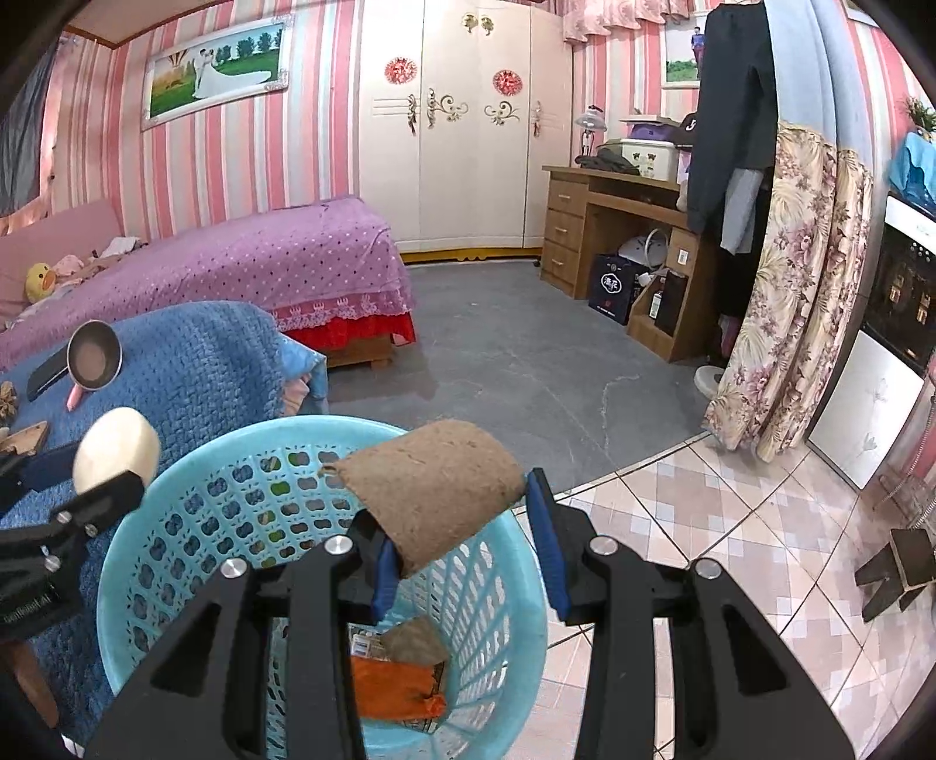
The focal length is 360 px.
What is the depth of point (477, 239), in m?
2.46
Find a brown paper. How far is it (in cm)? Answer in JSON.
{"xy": [433, 484], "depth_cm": 10.0}
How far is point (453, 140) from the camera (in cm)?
201.4
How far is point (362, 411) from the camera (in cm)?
104.1
